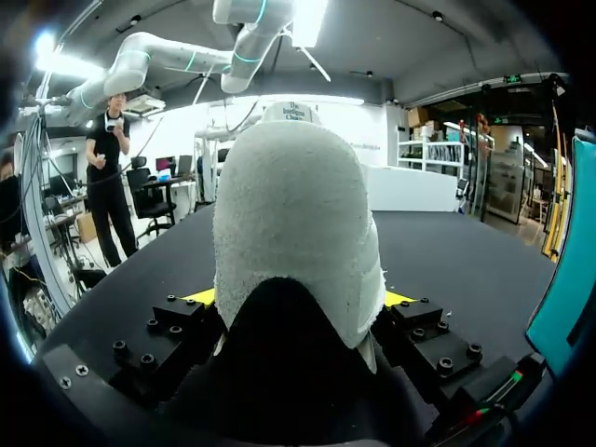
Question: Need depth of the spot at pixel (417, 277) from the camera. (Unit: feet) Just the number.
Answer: 0.6

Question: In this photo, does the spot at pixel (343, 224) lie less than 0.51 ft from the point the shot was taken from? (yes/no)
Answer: Yes

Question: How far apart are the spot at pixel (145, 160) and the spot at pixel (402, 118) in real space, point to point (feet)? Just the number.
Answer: 18.5

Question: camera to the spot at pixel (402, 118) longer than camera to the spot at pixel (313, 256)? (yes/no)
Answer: Yes

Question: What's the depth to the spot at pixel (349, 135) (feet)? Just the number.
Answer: 14.2

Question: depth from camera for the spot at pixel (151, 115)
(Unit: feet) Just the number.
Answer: 12.1

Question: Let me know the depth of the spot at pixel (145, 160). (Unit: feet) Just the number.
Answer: 6.5

